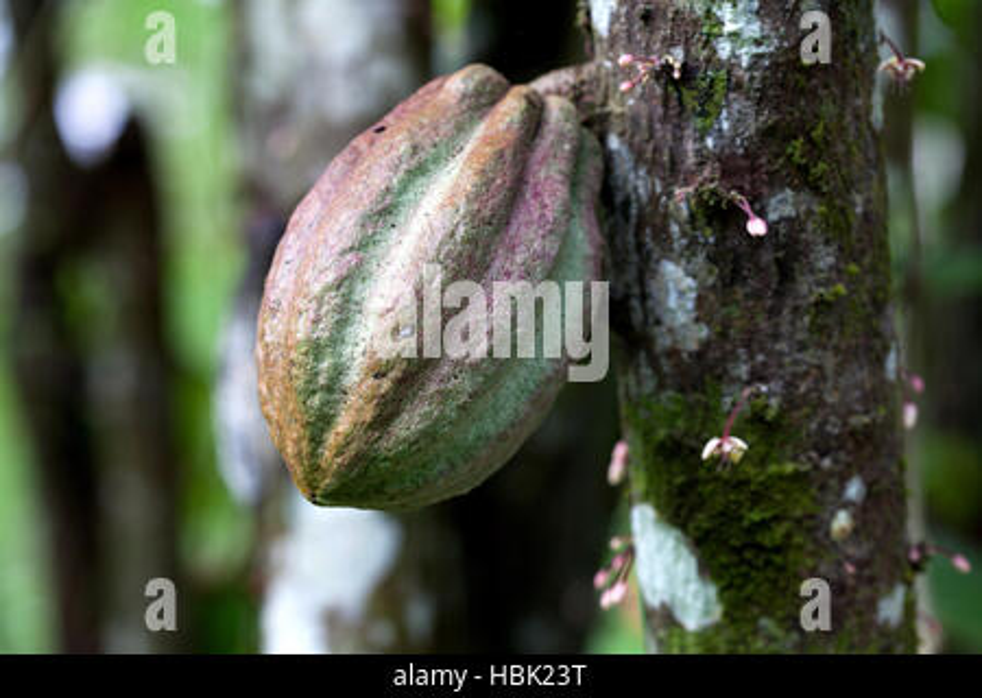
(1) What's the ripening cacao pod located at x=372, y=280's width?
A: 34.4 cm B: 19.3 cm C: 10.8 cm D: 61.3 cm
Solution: C
